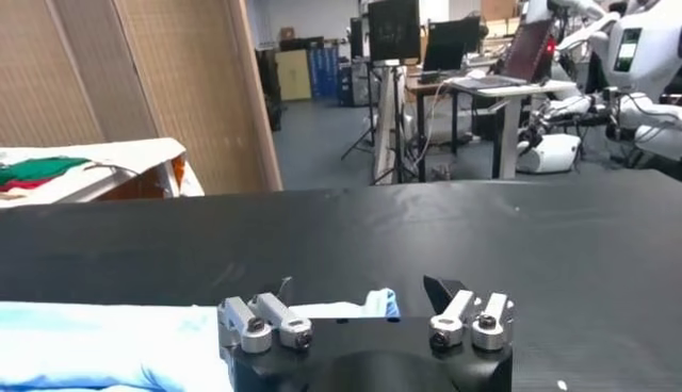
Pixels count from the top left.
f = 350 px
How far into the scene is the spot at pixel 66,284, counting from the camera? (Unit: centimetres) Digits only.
42.7
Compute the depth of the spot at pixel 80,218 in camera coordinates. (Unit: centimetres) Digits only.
61.1
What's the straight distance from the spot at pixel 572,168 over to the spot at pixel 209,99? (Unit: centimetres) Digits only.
252.5
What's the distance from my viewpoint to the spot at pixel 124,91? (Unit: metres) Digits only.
1.783
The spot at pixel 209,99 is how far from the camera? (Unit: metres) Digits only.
1.855
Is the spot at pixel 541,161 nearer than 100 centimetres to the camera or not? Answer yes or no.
No.
